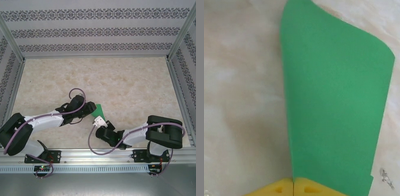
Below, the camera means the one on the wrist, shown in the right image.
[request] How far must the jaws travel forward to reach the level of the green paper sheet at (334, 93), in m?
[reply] Looks like 0.070 metres.
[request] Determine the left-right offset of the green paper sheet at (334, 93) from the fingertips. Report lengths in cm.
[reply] 2.7 centimetres right, roughly.
